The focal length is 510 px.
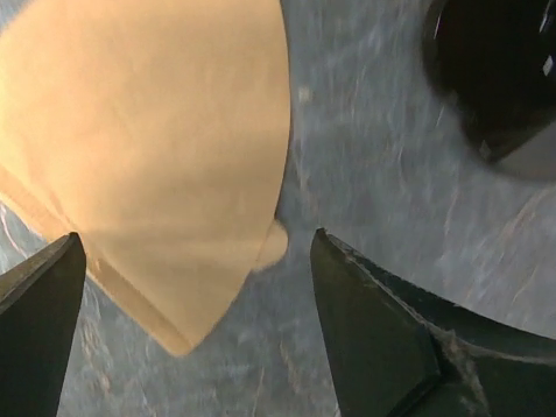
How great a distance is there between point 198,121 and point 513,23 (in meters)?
0.100

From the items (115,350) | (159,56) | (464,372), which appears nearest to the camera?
(464,372)

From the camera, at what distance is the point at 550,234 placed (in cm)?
19.0

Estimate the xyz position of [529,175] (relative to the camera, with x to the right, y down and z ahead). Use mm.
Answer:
(82, -11, 180)

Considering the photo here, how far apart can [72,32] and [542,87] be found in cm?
14.5

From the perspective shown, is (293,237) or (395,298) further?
(293,237)

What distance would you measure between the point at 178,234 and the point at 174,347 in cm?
4.2

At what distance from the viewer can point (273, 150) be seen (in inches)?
6.40

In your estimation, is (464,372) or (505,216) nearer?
(464,372)

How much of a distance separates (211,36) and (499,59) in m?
0.088

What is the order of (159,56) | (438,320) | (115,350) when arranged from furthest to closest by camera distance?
1. (115,350)
2. (159,56)
3. (438,320)

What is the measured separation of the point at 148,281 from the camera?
0.166 m

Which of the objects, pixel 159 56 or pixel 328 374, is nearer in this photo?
pixel 159 56

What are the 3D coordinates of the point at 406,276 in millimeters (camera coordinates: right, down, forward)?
(43, 23, 184)

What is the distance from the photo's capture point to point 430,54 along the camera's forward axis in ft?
0.539

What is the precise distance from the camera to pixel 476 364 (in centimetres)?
6.7

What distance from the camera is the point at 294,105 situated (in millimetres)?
160

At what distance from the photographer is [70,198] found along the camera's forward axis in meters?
0.153

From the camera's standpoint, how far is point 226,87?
0.506 feet

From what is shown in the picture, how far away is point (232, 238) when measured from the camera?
16.8 centimetres

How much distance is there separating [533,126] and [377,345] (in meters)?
0.107

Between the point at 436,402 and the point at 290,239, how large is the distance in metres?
0.098

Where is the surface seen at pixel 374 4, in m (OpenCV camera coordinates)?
(0.029, -0.062, 0.157)
